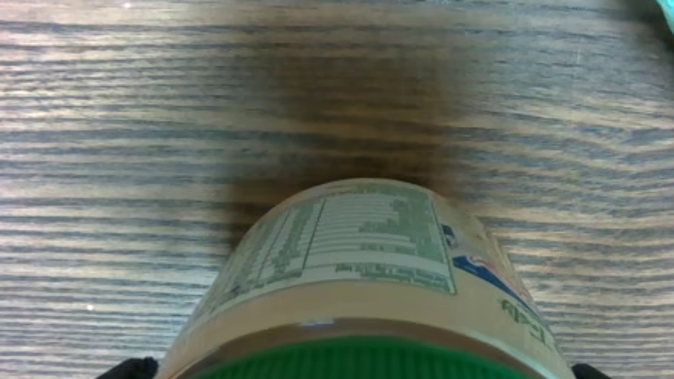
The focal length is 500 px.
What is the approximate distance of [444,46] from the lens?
10.0cm

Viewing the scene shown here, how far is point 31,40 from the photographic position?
106mm

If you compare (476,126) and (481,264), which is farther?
(476,126)

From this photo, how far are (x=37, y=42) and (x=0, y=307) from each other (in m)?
0.067

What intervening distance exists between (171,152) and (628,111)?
9.7 cm

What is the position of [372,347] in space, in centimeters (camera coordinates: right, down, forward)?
(0.4, 1.8, 5.7)

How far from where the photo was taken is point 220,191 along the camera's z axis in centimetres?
11.3

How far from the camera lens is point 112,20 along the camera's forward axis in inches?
4.08

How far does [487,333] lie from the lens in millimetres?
62

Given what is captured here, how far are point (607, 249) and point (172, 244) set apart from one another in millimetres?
100

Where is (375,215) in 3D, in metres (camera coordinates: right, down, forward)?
(0.007, 0.005, 0.089)

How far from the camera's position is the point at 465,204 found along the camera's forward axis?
0.357ft

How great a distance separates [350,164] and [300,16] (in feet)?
0.105

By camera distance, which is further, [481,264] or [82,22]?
[82,22]

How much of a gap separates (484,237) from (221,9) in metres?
0.070

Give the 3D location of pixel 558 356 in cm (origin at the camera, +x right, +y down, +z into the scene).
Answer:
(3.3, 2.5, 7.1)

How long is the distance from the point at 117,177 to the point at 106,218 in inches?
0.42

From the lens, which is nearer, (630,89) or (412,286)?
(412,286)

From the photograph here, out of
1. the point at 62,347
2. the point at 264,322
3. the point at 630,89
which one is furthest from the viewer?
the point at 62,347

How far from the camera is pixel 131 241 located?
0.388 feet

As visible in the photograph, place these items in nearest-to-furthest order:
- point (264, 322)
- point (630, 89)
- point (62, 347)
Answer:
point (264, 322), point (630, 89), point (62, 347)

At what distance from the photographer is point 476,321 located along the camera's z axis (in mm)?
64

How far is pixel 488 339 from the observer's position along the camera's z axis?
0.202 feet
